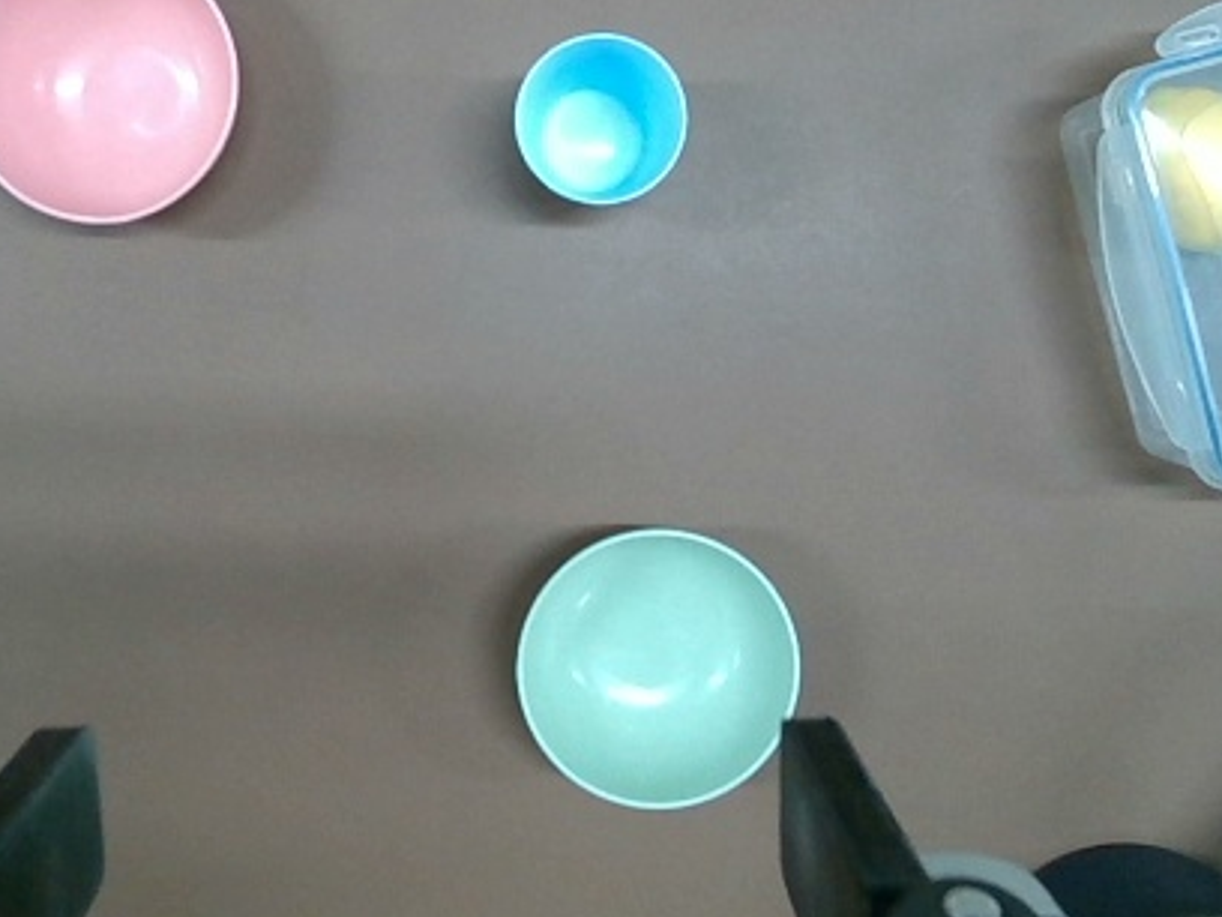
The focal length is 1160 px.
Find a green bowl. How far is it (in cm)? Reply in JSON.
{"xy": [654, 645], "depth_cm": 59.6}
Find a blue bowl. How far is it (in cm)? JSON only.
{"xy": [603, 106], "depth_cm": 58.8}
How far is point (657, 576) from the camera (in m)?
0.591
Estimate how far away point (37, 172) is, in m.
0.571
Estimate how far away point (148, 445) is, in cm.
60.2
